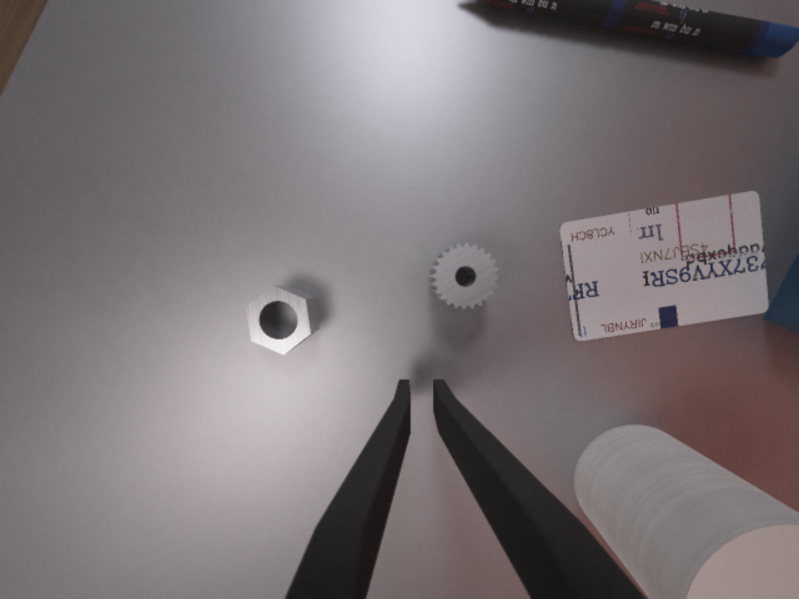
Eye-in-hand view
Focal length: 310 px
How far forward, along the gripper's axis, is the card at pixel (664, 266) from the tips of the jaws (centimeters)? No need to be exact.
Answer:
The card at pixel (664, 266): 1 centimeter.
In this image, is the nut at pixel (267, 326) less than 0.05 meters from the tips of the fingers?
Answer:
No
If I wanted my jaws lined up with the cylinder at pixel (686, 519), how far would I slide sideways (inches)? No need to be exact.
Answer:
3 inches right, roughly.
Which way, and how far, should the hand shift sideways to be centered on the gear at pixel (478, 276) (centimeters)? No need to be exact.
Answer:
Estimate: 2 centimeters right.
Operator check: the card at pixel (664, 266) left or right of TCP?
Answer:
Right, judging by the image.
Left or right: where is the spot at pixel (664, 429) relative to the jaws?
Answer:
Confirmed: right.
